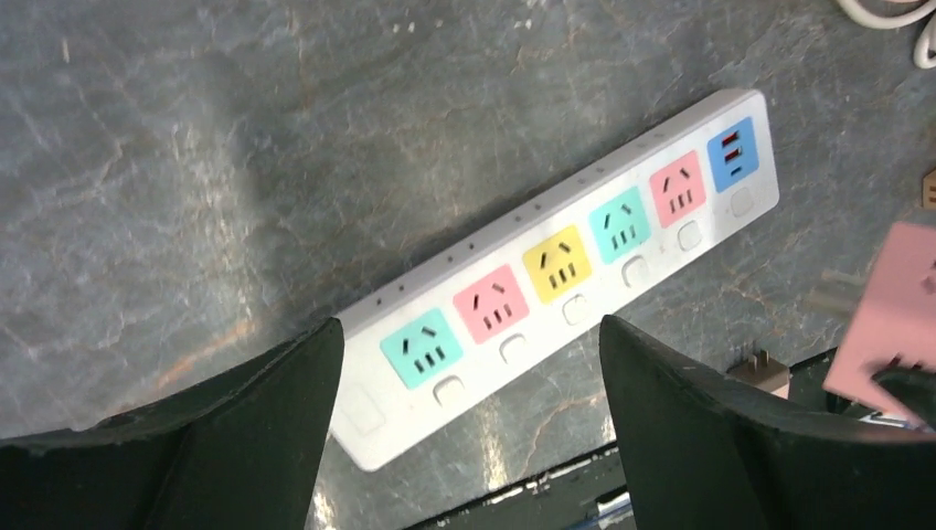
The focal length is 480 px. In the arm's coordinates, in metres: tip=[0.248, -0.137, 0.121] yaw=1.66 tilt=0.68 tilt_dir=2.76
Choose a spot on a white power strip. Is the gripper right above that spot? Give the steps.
White power strip: pixel (479, 314)
Spot straight below the gripper: (396, 245)
Offset right in the image: about 0.036 m
Offset up in the image: about -0.032 m
Image right, in the arm's axes = (cos(yaw), sin(yaw)) = (cos(1.66), sin(1.66)) = (-0.089, 0.996)
Image up, in the arm's axes = (-sin(yaw), cos(yaw)) = (-0.996, -0.089)
Move = offset right * image right + offset up * image up = 0.036 * (-0.089, 0.996) + (-0.032) * (-0.996, -0.089) = (0.029, 0.039) m
Target = tip + move = (0.248, -0.137) + (0.029, 0.039) = (0.277, -0.098) m
Length of the move = sqrt(0.029^2 + 0.039^2) = 0.049 m
Lined up (within 0.02 m)? 0.049 >= 0.02, so no
